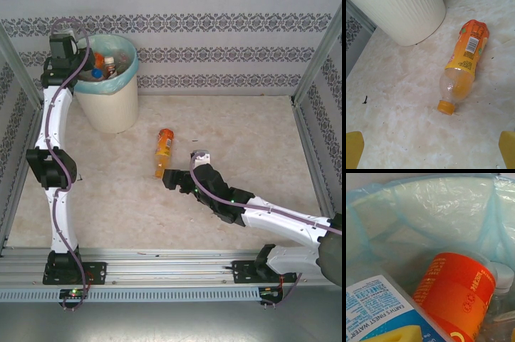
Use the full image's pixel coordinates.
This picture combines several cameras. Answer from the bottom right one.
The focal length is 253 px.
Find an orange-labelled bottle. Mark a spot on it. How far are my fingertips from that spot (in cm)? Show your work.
Where the fingertips would meet: at (466, 339), depth ≈ 9.4 cm
Orange-labelled bottle: at (456, 291), depth ≈ 17.2 cm
Ahead = object depth - fingertip depth = 17.2 - 9.4 = 7.8 cm
Right of the fingertips ≈ -0.6 cm
Down from the fingertips ≈ -0.5 cm
Distance = √(ahead² + right² + down²) = √(7.8² + (-0.6)² + (-0.5)²) = 7.8 cm
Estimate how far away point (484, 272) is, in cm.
18.7
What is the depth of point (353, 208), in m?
0.137
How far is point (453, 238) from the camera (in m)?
0.201
